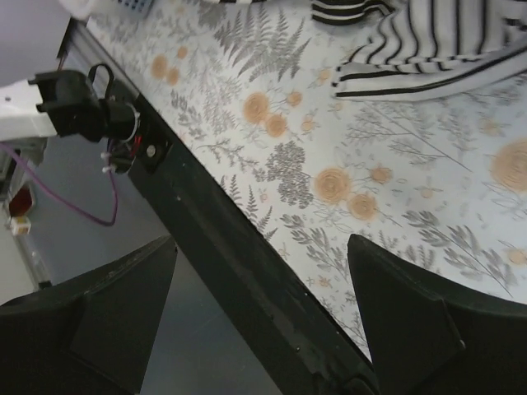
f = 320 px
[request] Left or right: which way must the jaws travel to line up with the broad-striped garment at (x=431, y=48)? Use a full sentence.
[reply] To grasp the broad-striped garment at (x=431, y=48), the jaws have to slide right.
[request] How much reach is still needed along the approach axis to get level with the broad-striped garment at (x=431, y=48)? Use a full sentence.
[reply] To be level with the broad-striped garment at (x=431, y=48), the gripper must still advance 20.5 centimetres.
